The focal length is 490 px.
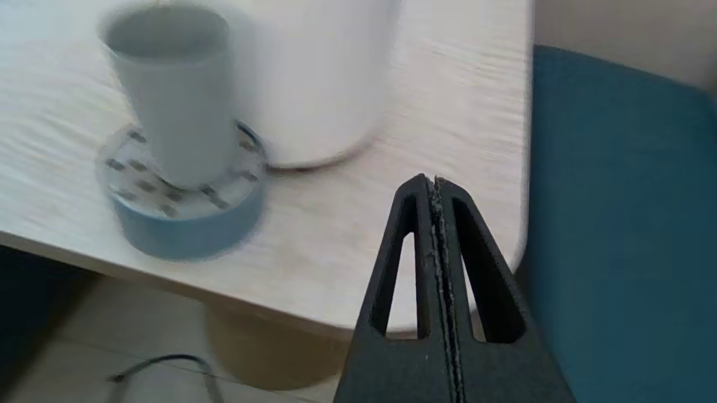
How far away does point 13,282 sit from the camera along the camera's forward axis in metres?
0.888

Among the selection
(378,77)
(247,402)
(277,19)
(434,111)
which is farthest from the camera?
(247,402)

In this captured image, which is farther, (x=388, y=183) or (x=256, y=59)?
(x=388, y=183)

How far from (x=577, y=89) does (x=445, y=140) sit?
2.707ft

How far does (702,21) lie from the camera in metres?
1.158

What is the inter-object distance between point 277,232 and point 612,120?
3.178ft

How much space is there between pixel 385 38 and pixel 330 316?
221mm

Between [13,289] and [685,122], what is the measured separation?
1.445 metres

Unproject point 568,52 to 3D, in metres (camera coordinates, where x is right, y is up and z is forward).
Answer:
(0.568, 0.401, 1.291)

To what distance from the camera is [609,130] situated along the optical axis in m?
1.060

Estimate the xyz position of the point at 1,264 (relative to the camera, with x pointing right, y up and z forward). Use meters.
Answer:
(-0.593, -0.105, 0.845)

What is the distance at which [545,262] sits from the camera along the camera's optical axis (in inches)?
31.42

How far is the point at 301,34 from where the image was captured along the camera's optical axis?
34.7 centimetres

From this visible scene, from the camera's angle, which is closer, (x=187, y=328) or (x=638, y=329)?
(x=638, y=329)

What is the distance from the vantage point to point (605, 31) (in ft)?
4.103

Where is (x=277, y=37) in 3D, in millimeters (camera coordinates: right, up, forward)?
(-55, 114, 348)

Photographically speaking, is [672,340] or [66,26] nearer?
[66,26]

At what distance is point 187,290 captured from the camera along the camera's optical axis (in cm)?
36.4

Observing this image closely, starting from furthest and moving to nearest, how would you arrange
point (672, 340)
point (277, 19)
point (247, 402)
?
point (247, 402) > point (672, 340) > point (277, 19)

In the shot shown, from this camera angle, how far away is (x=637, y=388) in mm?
650

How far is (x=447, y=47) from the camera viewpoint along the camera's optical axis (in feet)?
2.093

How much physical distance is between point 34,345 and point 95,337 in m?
0.111

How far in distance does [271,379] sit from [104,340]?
14.60 inches
